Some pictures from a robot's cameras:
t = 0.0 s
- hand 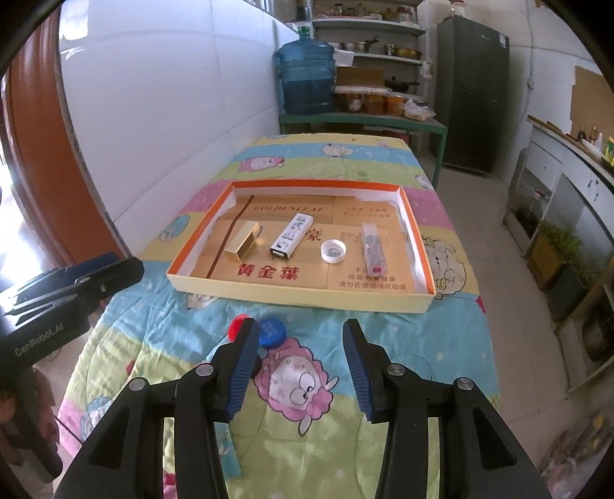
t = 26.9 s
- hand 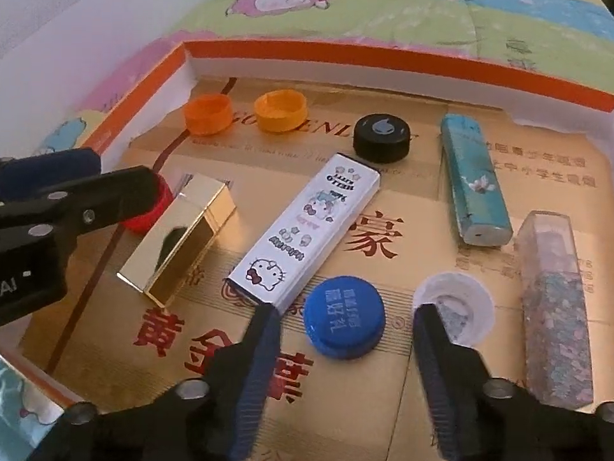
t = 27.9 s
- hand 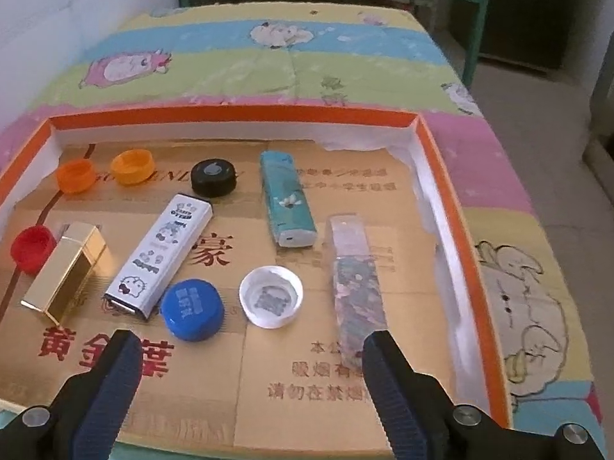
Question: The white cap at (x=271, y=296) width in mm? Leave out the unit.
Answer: 31

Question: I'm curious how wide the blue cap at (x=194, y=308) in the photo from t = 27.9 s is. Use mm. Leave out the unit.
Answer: 30

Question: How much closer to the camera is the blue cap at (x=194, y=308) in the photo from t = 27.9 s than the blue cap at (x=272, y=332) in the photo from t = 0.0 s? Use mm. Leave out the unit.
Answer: 32

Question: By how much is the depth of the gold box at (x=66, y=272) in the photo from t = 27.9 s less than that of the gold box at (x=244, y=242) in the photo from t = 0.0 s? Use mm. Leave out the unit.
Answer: 102

